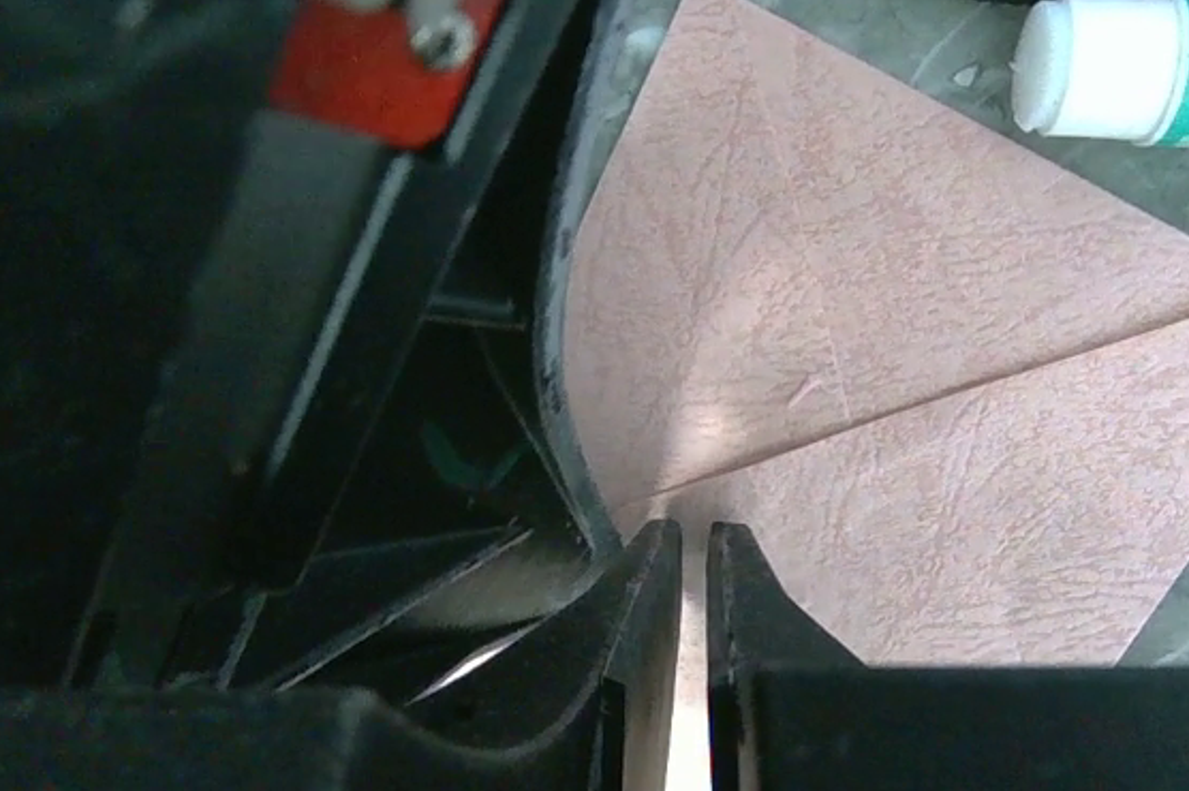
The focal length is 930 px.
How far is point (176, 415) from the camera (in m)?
0.043
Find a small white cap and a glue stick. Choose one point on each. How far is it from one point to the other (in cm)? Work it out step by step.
Small white cap: at (1095, 73), depth ≈ 11.7 cm
Glue stick: at (1177, 69), depth ≈ 11.6 cm
Difference in the image plane ≈ 1.0 cm
Depth difference = 11.7 - 11.6 = 0.1 cm
Straight-line distance = sqrt(difference in the image plane^2 + depth difference^2) = sqrt(1.0^2 + 0.1^2) = 1.0 cm
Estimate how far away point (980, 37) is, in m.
0.133
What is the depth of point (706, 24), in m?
0.133
